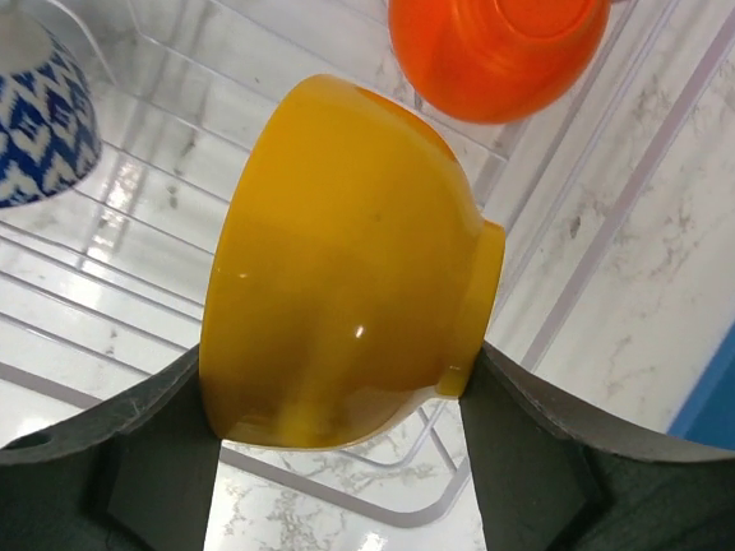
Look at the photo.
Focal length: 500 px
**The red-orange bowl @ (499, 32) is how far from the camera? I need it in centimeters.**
21.4

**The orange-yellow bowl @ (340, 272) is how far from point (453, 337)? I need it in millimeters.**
35

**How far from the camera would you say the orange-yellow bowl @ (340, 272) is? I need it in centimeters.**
10.2

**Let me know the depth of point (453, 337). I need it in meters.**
0.120

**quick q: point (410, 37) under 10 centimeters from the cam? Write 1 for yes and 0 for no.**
0

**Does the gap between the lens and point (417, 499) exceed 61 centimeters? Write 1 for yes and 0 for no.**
0

